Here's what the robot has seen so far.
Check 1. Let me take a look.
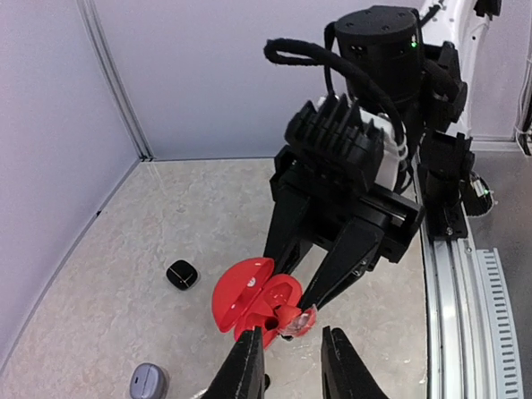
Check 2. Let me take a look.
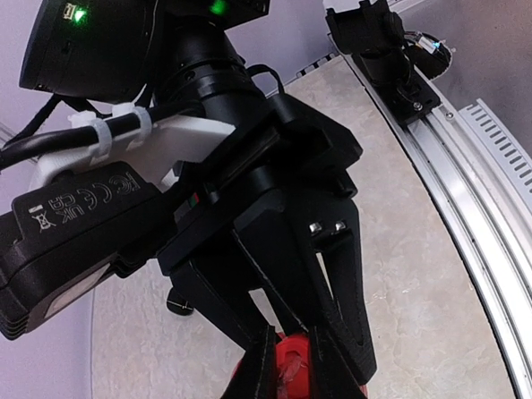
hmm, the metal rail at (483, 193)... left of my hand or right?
right

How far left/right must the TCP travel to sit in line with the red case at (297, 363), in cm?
0.2 cm to the right

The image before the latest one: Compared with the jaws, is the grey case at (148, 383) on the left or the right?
left

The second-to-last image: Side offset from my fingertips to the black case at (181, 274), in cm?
17.1 cm to the left

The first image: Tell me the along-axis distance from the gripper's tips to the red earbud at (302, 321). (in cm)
3.8 cm

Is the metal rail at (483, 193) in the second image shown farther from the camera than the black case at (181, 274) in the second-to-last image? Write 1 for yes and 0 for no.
0

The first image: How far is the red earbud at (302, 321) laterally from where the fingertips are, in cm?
0.6 cm to the right

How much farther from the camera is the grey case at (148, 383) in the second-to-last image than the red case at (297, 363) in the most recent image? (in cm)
24.1 cm

